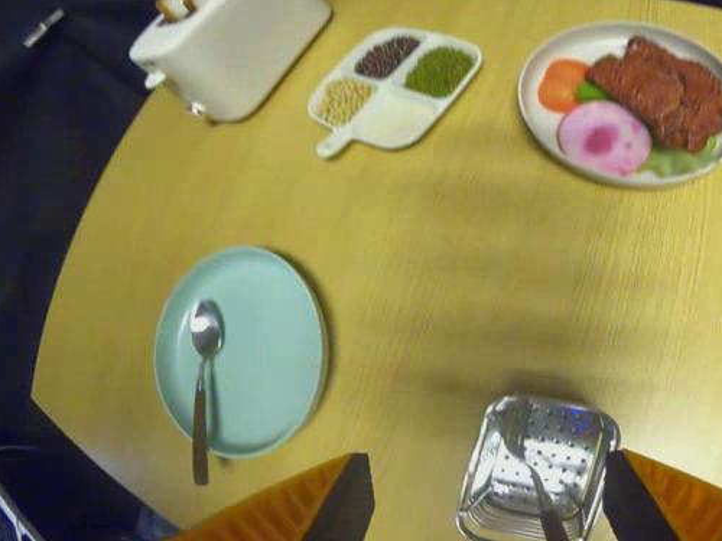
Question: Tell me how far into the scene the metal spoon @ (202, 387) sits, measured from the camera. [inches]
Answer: About 16.6 inches

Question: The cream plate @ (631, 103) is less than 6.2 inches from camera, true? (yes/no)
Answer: No

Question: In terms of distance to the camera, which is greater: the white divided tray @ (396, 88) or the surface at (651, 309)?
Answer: The white divided tray @ (396, 88)

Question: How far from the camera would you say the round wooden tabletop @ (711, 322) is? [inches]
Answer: About 10.5 inches

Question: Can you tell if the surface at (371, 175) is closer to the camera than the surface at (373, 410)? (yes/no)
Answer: No

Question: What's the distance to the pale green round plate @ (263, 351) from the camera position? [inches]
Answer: About 16.5 inches

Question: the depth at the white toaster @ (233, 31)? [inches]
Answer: About 18.0 inches

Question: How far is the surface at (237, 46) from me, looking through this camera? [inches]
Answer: About 18.7 inches

